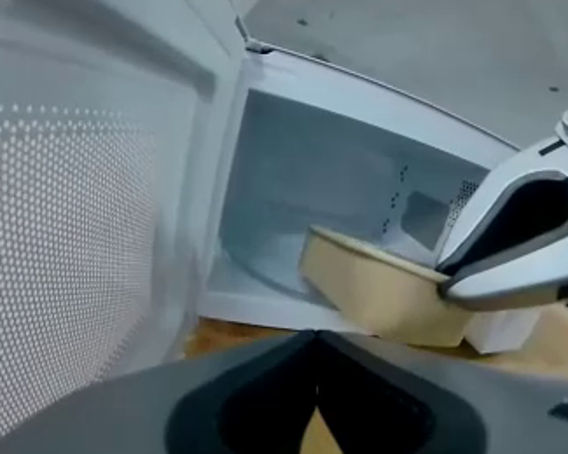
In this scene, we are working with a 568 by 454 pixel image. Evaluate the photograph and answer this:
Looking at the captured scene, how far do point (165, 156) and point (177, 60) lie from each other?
4.4 centimetres

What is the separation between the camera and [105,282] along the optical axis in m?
0.10

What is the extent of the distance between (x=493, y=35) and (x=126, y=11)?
15.739 feet

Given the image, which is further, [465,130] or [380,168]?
[380,168]

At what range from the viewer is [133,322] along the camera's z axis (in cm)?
12.4

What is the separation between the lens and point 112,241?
0.10 meters

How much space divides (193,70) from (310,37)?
5.67m

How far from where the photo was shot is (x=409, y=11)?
283.8cm

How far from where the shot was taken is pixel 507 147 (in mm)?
202

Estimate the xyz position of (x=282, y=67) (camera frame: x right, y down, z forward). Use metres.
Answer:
(-0.003, -0.112, 0.165)

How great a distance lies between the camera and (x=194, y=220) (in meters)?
0.17

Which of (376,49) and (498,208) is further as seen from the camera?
(376,49)

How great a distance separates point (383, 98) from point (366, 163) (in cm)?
27.2

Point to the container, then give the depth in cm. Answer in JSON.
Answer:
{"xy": [380, 283], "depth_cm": 13.6}

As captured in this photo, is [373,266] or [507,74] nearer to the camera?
[373,266]

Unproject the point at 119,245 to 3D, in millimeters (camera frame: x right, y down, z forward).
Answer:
(-67, 8, 100)

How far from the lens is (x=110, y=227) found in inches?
3.59

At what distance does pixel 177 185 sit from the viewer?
0.14 metres
